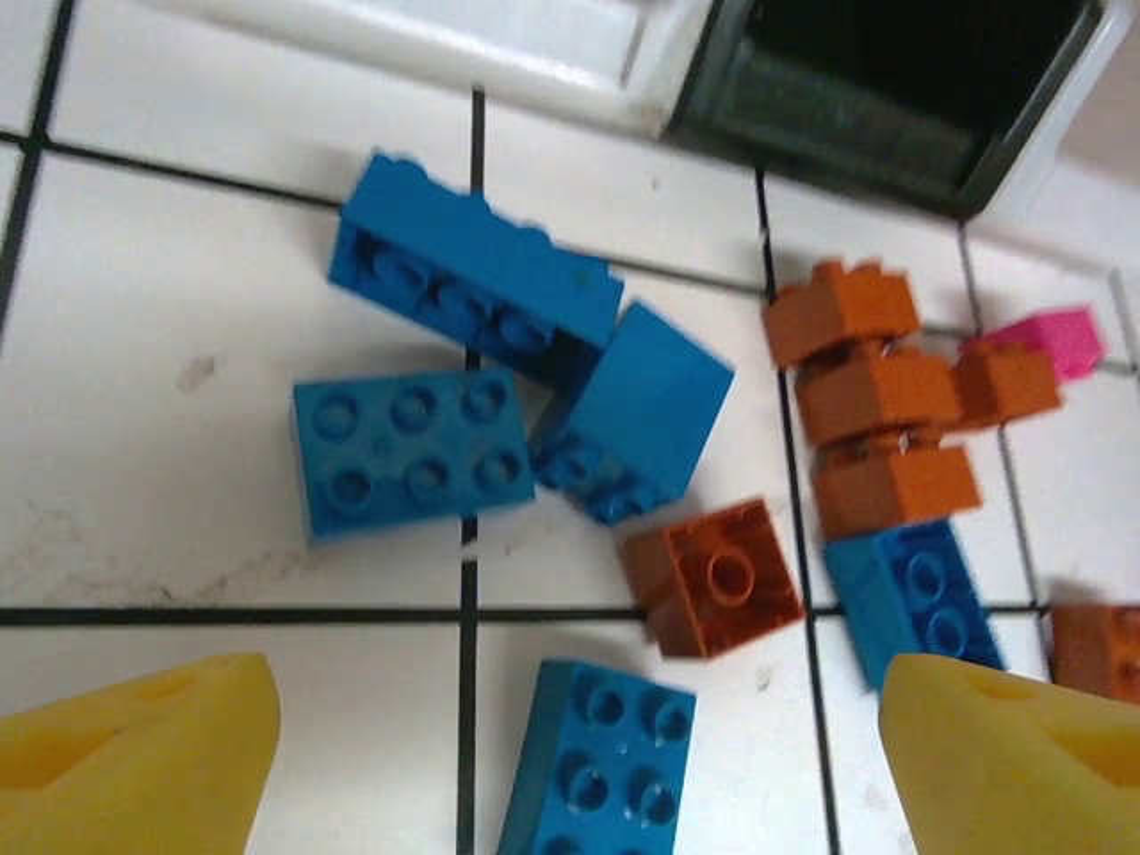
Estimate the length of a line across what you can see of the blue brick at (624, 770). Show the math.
True size ~ 3.6 cm
Edges: (521, 754), (683, 780)
Size in pixels = sqrt((683 - 521)**2 + (780 - 754)**2) = 164 px
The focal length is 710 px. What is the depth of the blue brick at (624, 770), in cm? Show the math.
Distance from the camera = focal length * true size / size in pixels = 710 * 3.6 / 164 = 15.6 cm
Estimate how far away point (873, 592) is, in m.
0.194
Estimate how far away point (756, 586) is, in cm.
17.8
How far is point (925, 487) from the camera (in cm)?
19.0
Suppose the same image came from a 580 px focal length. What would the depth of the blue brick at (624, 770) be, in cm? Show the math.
Distance from the camera = focal length * true size / size in pixels = 580 * 3.6 / 164 = 12.7 cm
